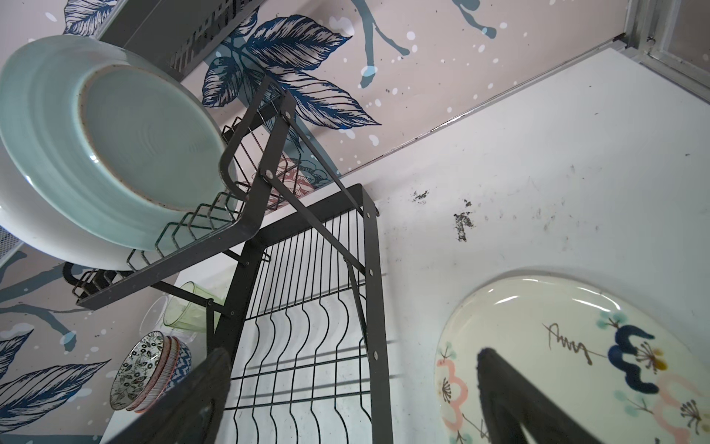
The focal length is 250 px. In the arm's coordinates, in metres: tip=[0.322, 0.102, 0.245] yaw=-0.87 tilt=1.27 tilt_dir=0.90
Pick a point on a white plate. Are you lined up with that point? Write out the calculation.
White plate: at (531, 316)
Spot straight below the gripper: (478, 422)
Offset right in the image ≈ 0.079 m
Offset up in the image ≈ 0.075 m
Image right, in the arm's axes = (cos(yaw), sin(yaw)) = (cos(-0.87), sin(-0.87)) = (0.645, -0.764)
Image up, in the arm's axes = (-sin(yaw), cos(yaw)) = (0.764, 0.645)
Move = offset right × image right + offset up × image up = 0.079 × (0.645, -0.764) + 0.075 × (0.764, 0.645) = (0.108, -0.012) m
Target = tip + move = (0.322, 0.102) + (0.108, -0.012) = (0.430, 0.090) m
Length of the move = √(0.108² + (-0.012)²) = 0.109 m
Lined up (within 0.02 m)? 0.109 ≥ 0.02, so no
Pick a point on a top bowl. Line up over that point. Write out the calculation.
Top bowl: at (112, 139)
Spot straight below the gripper: (478, 422)
Offset right in the image ≈ -0.192 m
Offset up in the image ≈ 0.175 m
Image right, in the arm's axes = (cos(yaw), sin(yaw)) = (cos(-0.87), sin(-0.87)) = (0.645, -0.764)
Image up, in the arm's axes = (-sin(yaw), cos(yaw)) = (0.764, 0.645)
Move = offset right × image right + offset up × image up = -0.192 × (0.645, -0.764) + 0.175 × (0.764, 0.645) = (0.010, 0.260) m
Target = tip + move = (0.322, 0.102) + (0.010, 0.260) = (0.332, 0.362) m
Length of the move = √(0.010² + 0.260²) = 0.260 m
Lined up before moving (within 0.02 m)? 0.260 ≥ 0.02, so no
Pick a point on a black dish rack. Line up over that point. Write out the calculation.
Black dish rack: at (324, 284)
Spot straight below the gripper: (478, 422)
Offset right in the image ≈ -0.183 m
Offset up in the image ≈ 0.182 m
Image right, in the arm's axes = (cos(yaw), sin(yaw)) = (cos(-0.87), sin(-0.87)) = (0.645, -0.764)
Image up, in the arm's axes = (-sin(yaw), cos(yaw)) = (0.764, 0.645)
Move = offset right × image right + offset up × image up = -0.183 × (0.645, -0.764) + 0.182 × (0.764, 0.645) = (0.021, 0.257) m
Target = tip + move = (0.322, 0.102) + (0.021, 0.257) = (0.343, 0.359) m
Length of the move = √(0.021² + 0.257²) = 0.258 m
Lined up before moving (within 0.02 m)? 0.258 ≥ 0.02, so no
